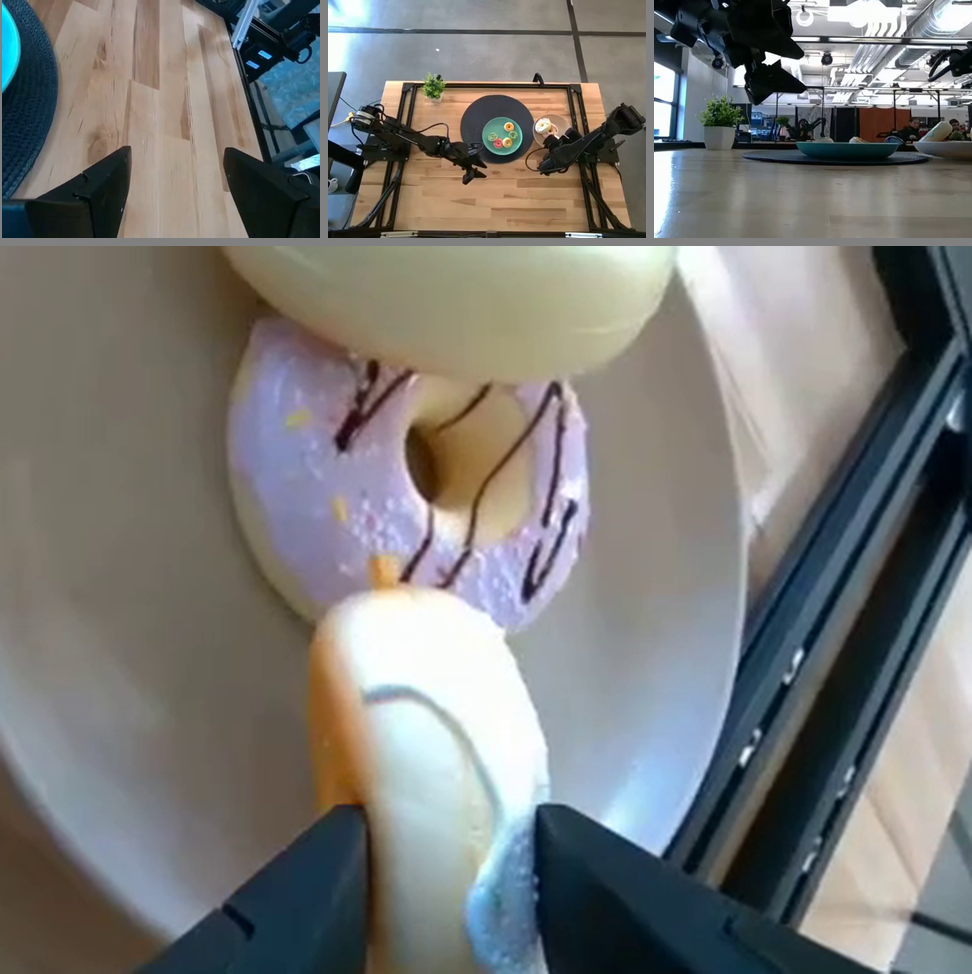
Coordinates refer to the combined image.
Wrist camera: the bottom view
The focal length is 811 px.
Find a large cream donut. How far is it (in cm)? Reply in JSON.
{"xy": [444, 284], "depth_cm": 12.2}
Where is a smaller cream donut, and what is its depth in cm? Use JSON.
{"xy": [422, 785], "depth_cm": 10.2}
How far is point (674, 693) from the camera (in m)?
0.196
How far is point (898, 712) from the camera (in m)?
0.317
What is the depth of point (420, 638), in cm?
11.1
